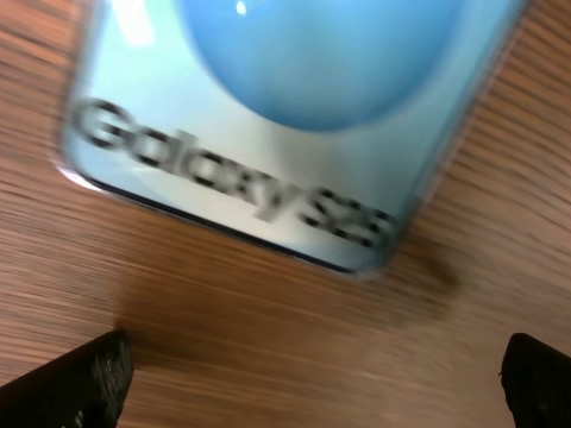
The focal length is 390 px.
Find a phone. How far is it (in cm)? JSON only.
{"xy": [265, 112], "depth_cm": 8.0}
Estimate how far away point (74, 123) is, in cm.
7.6
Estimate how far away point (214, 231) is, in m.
0.09
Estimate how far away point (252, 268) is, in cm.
9.3
